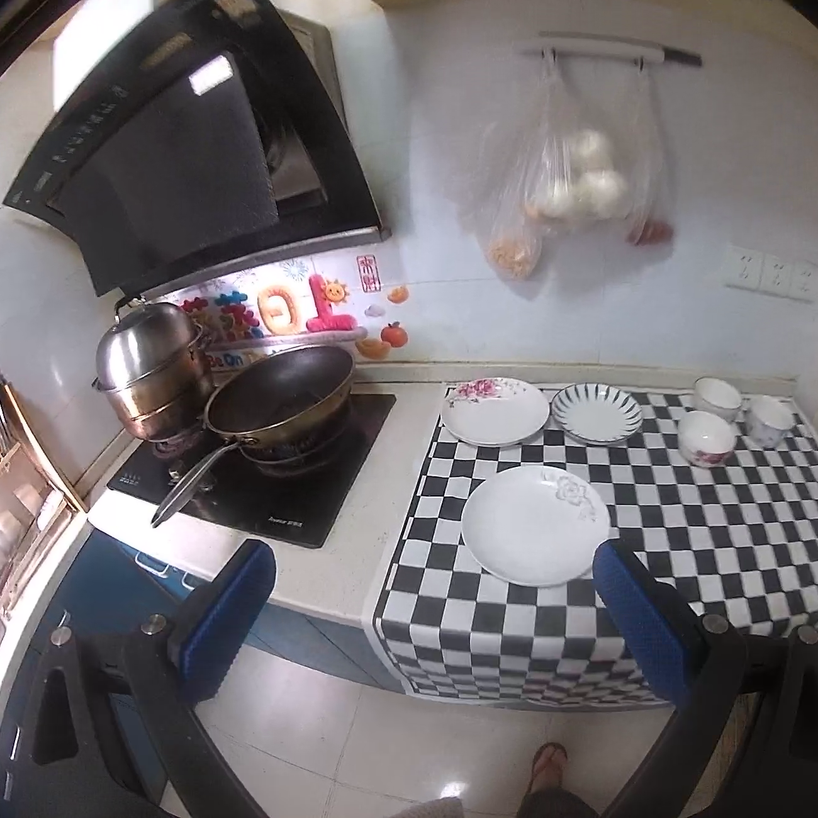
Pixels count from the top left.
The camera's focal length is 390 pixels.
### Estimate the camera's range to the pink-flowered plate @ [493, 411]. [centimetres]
78.4

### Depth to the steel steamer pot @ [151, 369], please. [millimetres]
674

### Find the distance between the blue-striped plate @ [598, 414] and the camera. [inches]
28.6

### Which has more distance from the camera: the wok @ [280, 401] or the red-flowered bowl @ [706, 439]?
wok

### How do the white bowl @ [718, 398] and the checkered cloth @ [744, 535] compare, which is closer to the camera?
checkered cloth

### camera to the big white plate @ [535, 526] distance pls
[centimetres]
55.6

